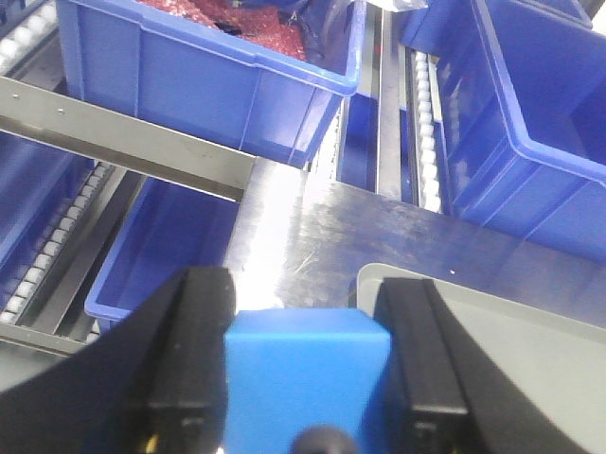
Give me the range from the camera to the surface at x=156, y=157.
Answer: About 63.5 centimetres.
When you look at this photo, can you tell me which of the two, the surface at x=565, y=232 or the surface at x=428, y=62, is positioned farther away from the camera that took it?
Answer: The surface at x=428, y=62.
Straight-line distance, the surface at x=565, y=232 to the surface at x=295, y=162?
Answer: About 37.2 centimetres.
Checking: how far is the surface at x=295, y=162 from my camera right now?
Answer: About 60.8 centimetres.
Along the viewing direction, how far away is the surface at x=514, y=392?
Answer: About 8.0 centimetres.
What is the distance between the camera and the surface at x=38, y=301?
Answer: About 91.7 centimetres.
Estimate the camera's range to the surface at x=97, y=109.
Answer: About 58.6 centimetres.
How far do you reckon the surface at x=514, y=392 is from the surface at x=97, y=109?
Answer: About 59.8 centimetres.
